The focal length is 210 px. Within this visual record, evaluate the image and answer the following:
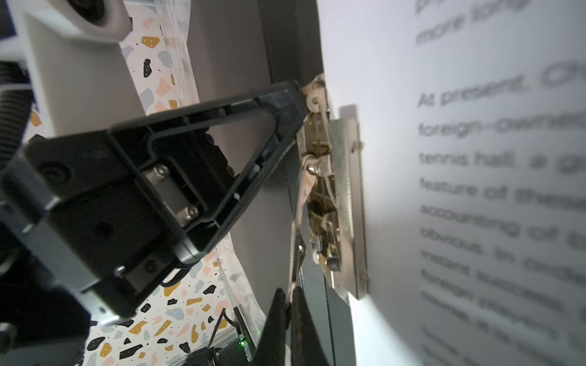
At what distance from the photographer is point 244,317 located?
46.4 cm

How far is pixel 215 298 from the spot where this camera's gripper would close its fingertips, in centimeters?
78.1

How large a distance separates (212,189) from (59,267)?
5.9cm

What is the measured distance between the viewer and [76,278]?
2.89 inches

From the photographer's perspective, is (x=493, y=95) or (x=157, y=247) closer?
(x=493, y=95)

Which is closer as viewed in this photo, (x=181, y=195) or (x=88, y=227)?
(x=88, y=227)

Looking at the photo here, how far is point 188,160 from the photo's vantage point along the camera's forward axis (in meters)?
0.10

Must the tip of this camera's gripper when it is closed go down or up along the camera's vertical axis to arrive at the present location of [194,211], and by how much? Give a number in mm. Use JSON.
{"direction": "up", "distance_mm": 37}

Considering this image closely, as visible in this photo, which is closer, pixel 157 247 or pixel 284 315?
pixel 284 315

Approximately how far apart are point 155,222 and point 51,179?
36mm

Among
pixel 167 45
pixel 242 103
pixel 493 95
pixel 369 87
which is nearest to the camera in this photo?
pixel 493 95

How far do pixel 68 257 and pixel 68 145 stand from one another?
37 mm

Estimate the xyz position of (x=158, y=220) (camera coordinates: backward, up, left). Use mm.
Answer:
(-94, -17, 60)

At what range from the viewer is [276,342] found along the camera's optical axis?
6.3cm

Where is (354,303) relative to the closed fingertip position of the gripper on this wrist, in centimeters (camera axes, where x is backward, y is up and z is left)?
(0.0, -0.3, -3.1)

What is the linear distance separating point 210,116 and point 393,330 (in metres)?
0.11

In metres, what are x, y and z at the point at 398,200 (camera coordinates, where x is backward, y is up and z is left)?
(-0.063, -0.006, -0.033)

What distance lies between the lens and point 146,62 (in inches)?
20.92

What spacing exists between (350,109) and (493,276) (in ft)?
0.18

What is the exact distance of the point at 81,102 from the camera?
8.8 centimetres

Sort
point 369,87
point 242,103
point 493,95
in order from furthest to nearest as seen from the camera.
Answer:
point 242,103 → point 369,87 → point 493,95

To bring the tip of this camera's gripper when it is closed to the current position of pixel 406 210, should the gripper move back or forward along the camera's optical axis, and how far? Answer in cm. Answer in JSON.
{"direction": "back", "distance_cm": 3.3}

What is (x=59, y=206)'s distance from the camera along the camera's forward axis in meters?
0.07

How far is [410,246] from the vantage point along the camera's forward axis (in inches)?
2.50

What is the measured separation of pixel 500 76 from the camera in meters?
0.04

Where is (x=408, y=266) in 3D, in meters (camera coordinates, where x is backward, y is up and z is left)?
(-0.066, -0.026, -0.038)

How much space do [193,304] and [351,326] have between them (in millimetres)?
777
